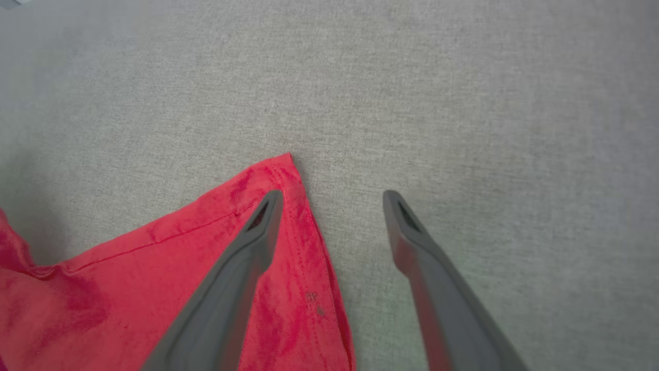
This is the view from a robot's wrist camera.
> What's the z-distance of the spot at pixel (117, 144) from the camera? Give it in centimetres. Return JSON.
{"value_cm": 19.9}
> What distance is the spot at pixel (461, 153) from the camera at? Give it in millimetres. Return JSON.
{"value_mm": 139}
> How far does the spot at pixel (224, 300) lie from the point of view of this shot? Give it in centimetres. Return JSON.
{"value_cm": 6.2}
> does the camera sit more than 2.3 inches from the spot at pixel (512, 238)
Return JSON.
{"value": true}
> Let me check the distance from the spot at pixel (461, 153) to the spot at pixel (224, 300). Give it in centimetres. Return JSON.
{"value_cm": 13.4}
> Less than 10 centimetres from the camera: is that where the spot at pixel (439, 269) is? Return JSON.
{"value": true}
